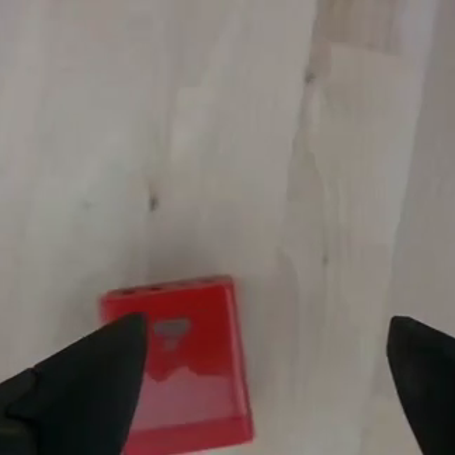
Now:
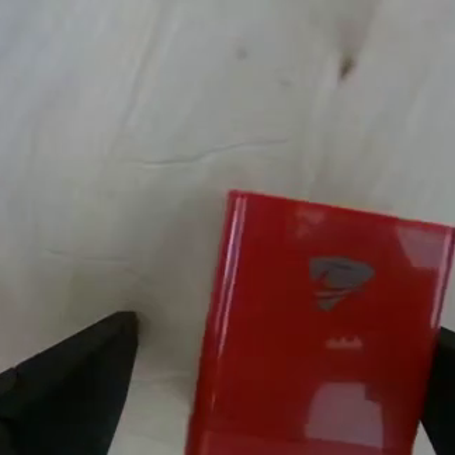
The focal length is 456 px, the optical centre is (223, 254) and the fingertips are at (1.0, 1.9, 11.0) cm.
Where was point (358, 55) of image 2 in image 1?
[160, 195]
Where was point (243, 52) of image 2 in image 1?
[87, 204]
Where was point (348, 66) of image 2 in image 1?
[155, 202]
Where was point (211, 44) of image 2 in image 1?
[66, 203]
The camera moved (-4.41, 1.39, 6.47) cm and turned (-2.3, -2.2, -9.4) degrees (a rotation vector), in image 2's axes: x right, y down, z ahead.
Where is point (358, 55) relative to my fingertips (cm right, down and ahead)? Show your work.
Same point in image 1: (160, 195)
Lens distortion: small
Without the rotation = (160, 195) rotated by (2.3, 2.2, 9.4) degrees = (189, 169)
Disparity in x = 189 - 358 = -169 px
Pixels from centre = 189 - 223 = -34 px
Depth = (focal length * move right - pixels from centre * move ahead) / disparity = (456 * (-4.41) - (-34) * 6.47) / (-169) = (-2010.96 - (-219.98)) / (-169) = -1790.98 / (-169) = 10.6 cm
Right of the camera = (x - centre x) * depth / focal length = (358 - 223) * 10.6 / 456 = 3.1 cm
Down from the camera = (y - centre y) * depth / focal length = (55 - 254) * 10.6 / 456 = -4.6 cm
From the fingertips = (right, down, depth) - fingertips = (3.1, -4.6, 10.6) - (1.0, 1.9, 11.0) = (2.1, -6.5, -0.4) cm
Is that point where the fingertips would close? no
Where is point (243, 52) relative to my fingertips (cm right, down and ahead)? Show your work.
Same point in image 1: (87, 204)
Lens distortion: small
Without the rotation = (87, 204) rotated by (2.3, 2.2, 9.4) degrees = (116, 166)
Disparity in x = 116 - 243 = -127 px
Pixels from centre = 116 - 223 = -107 px
Depth = (focal length * move right - pixels from centre * move ahead) / disparity = (456 * (-4.41) - (-107) * 6.47) / (-127) = (-2010.96 - (-692.29)) / (-127) = -1318.67 / (-127) = 10.4 cm
Right of the camera = (x - centre x) * depth / focal length = (243 - 223) * 10.4 / 456 = 0.5 cm
Down from the camera = (y - centre y) * depth / focal length = (52 - 254) * 10.4 / 456 = -4.6 cm
From the fingertips = (right, down, depth) - fingertips = (0.5, -4.6, 10.4) - (1.0, 1.9, 11.0) = (-0.5, -6.5, -0.6) cm
Is that point where the fingertips would close? no
